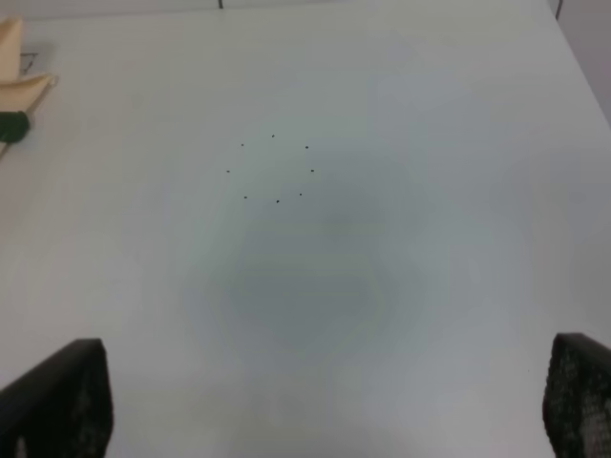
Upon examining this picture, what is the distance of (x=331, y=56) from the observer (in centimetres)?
61.8

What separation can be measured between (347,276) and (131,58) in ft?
1.19

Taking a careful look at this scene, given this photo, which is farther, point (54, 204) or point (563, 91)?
point (563, 91)

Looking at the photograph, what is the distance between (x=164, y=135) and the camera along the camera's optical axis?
540 mm

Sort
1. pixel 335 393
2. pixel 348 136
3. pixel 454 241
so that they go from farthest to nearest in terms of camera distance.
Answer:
pixel 348 136
pixel 454 241
pixel 335 393

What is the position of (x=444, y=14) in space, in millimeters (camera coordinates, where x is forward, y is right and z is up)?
(668, 156, 245)

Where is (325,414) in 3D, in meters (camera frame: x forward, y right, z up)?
(0.361, 0.011, -0.114)

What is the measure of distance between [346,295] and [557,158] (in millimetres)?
235

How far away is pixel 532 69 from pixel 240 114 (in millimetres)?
299

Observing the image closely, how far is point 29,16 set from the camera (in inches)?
27.62

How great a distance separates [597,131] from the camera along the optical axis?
0.53 metres

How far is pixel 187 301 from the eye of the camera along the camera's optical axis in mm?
417

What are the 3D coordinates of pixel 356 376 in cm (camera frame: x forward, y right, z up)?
(37.7, 3.2, -9.5)

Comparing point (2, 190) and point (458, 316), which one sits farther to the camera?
point (2, 190)

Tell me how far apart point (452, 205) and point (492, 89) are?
0.17 meters

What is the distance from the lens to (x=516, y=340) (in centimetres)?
39.2

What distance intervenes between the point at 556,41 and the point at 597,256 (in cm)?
29.5

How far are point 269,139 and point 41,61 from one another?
281 mm

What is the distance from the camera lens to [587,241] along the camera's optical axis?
44.7cm

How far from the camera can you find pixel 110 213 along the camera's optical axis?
0.48m

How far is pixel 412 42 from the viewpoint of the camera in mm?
632

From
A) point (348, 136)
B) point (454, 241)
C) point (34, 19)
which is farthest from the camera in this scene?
point (34, 19)

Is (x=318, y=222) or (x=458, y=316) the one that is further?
(x=318, y=222)
